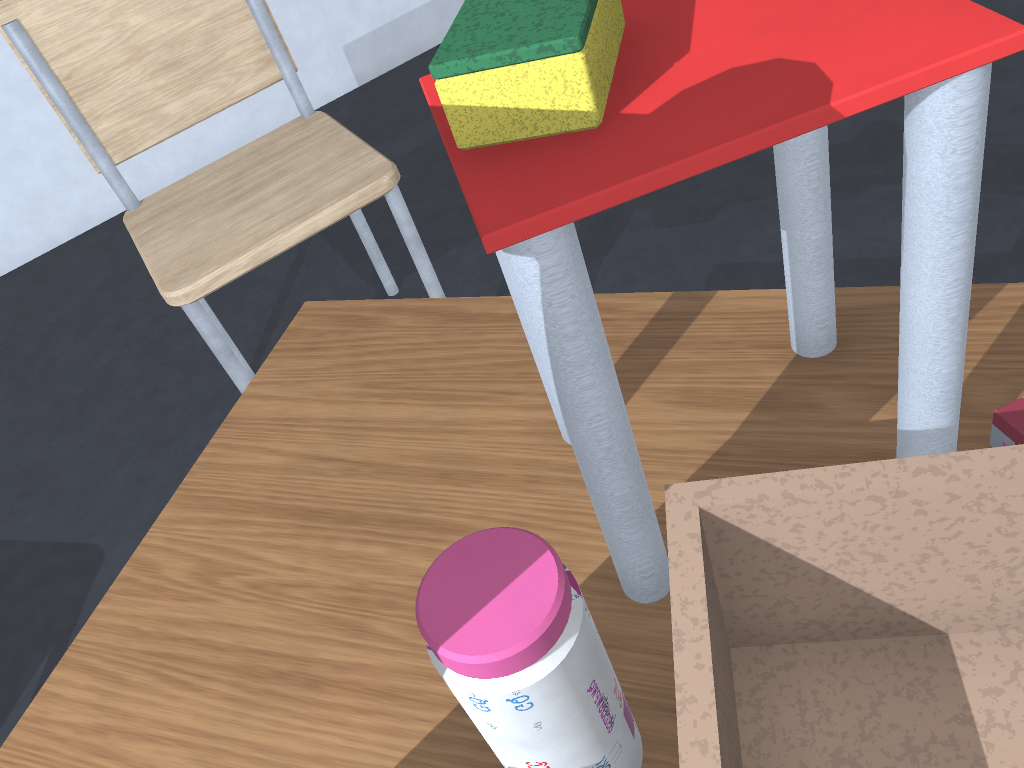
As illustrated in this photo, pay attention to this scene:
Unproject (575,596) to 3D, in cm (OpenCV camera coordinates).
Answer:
(2.4, 8.0, 32.8)

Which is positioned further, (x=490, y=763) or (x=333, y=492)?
(x=333, y=492)

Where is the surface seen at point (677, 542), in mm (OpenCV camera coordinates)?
(67, 64, 348)

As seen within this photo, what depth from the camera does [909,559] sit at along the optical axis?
0.371m

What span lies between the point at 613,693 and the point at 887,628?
14.5cm

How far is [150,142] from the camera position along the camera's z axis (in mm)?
1601

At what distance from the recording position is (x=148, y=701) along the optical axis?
51.7 centimetres

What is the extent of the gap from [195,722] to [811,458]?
0.387 meters

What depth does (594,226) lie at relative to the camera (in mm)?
1986

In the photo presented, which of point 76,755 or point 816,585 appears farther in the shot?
point 76,755

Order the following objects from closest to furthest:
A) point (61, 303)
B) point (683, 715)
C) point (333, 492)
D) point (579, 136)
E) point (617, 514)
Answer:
point (683, 715)
point (579, 136)
point (617, 514)
point (333, 492)
point (61, 303)

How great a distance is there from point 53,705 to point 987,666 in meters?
0.524

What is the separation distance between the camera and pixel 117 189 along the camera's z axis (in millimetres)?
1601

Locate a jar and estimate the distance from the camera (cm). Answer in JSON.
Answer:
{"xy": [525, 654], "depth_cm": 30.2}

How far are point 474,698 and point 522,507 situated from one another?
22.9 cm

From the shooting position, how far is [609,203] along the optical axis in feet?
0.999

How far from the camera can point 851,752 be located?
38.4 cm

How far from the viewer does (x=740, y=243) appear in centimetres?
179.1
